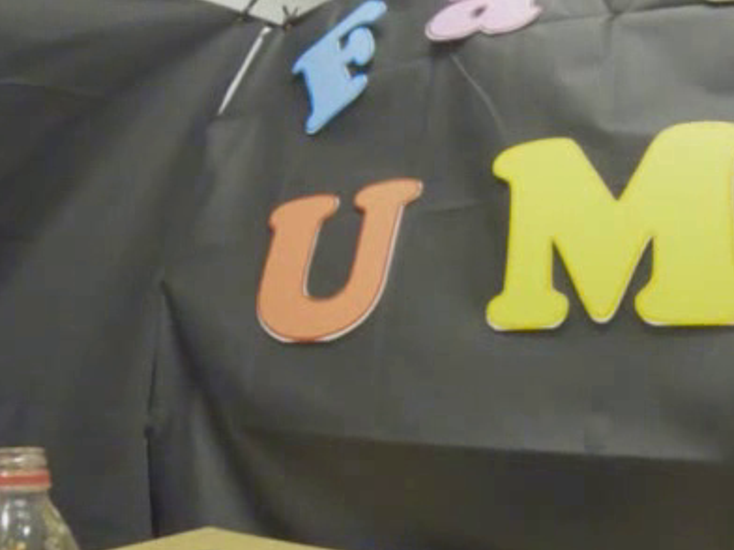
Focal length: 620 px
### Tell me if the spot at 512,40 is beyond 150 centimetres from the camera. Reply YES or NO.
NO

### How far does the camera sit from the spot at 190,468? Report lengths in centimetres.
Maybe 110.5 centimetres.

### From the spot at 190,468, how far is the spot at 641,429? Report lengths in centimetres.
87.2 centimetres or so.

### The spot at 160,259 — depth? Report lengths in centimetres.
It's roughly 129.3 centimetres from the lens.

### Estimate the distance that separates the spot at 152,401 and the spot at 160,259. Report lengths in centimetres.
About 34.3 centimetres apart.

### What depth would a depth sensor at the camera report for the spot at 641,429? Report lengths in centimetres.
Roughly 61.0 centimetres from the viewpoint.

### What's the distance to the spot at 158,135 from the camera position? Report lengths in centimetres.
137.1 centimetres, roughly.

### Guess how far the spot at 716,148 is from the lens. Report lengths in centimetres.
I'd estimate 65.9 centimetres.

